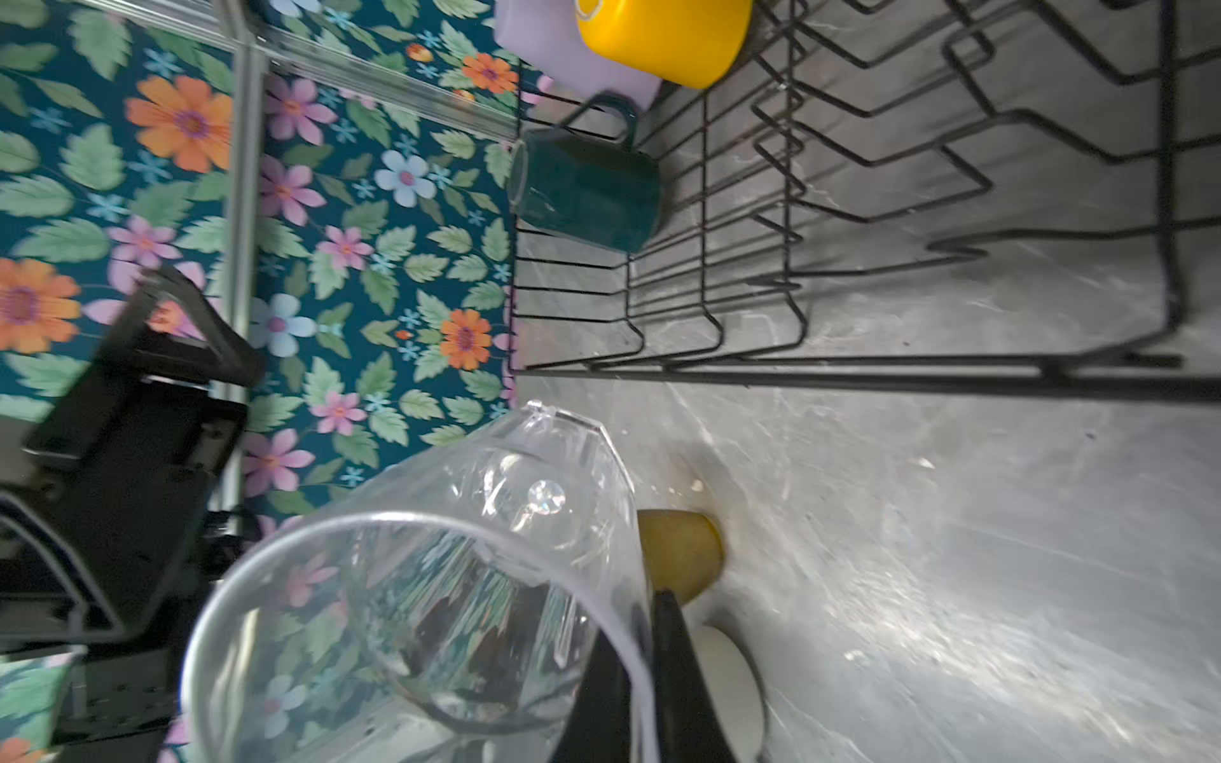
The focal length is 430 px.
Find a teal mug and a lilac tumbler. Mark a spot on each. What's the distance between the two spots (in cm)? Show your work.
Teal mug: at (582, 184), depth ≈ 33.3 cm
Lilac tumbler: at (531, 30), depth ≈ 32.6 cm
Offset in the image plane ≈ 11.4 cm
Depth offset = 33.3 − 32.6 = 0.7 cm
Distance = √(offset in the image plane² + depth offset²) = √(11.4² + 0.7²) = 11.4 cm
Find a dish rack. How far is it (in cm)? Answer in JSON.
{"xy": [663, 313], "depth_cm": 40.0}
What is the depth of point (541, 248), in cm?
66.5
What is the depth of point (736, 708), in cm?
27.8
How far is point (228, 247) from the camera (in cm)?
59.5
